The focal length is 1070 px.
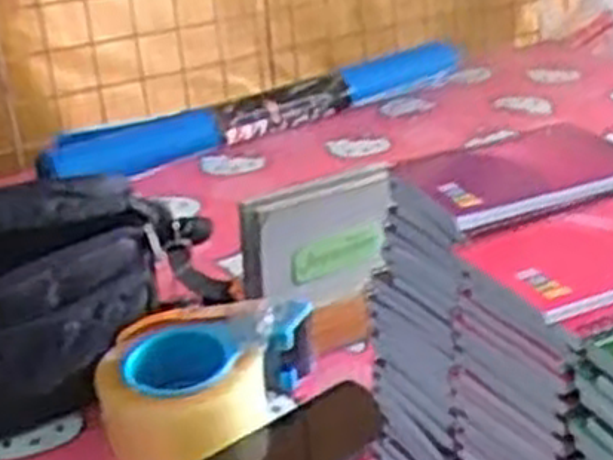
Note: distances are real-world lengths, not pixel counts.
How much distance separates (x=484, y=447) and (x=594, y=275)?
0.106m

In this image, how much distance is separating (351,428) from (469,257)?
14.00 inches

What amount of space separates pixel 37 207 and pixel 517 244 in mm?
421

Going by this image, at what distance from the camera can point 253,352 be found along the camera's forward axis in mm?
818

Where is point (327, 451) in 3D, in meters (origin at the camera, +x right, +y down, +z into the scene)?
(0.016, 0.170, 0.830)

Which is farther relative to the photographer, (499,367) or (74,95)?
(74,95)

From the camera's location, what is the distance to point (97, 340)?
83.0cm

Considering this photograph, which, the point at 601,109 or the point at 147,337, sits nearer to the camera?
the point at 147,337

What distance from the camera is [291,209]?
2.975 ft

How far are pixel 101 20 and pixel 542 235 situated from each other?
960mm

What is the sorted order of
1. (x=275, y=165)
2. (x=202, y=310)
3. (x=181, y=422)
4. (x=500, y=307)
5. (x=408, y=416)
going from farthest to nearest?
(x=275, y=165) > (x=202, y=310) > (x=181, y=422) > (x=408, y=416) > (x=500, y=307)

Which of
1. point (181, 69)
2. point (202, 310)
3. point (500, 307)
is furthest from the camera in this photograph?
point (181, 69)

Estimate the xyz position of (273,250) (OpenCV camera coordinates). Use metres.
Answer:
(-0.027, 0.017, 0.919)

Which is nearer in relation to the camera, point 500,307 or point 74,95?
point 500,307

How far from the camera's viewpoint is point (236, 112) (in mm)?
1336

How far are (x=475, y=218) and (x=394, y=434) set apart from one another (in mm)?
180

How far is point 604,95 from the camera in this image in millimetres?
1422

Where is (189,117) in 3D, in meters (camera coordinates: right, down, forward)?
(-0.136, -0.131, 1.279)

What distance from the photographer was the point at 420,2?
62.17 inches

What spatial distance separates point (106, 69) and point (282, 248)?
1.995 ft

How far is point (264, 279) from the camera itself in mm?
925

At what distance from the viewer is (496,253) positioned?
1.706 ft

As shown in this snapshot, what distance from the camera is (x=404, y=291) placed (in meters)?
0.611
